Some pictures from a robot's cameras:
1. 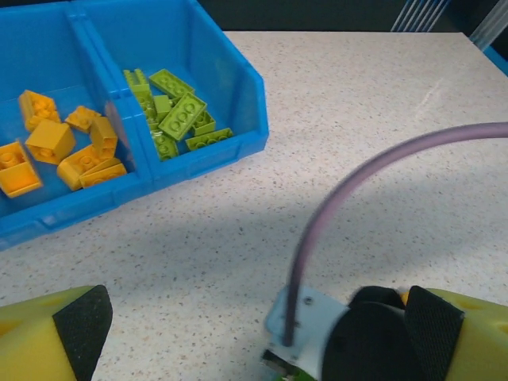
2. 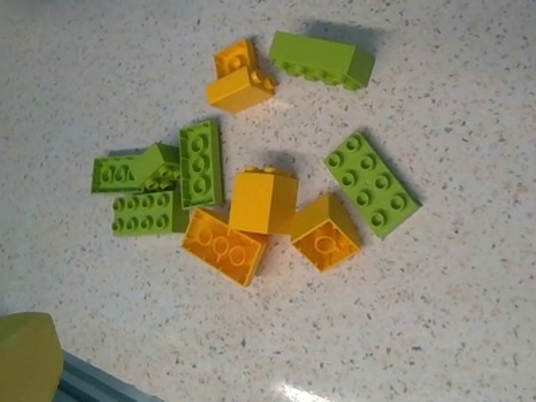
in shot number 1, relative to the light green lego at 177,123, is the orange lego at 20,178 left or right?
left
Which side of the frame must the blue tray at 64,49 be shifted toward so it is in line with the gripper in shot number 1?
right
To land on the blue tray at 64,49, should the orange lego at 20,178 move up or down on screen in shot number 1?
up
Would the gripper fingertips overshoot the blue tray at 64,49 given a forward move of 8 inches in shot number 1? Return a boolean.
False
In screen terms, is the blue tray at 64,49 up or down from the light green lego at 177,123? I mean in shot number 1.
up
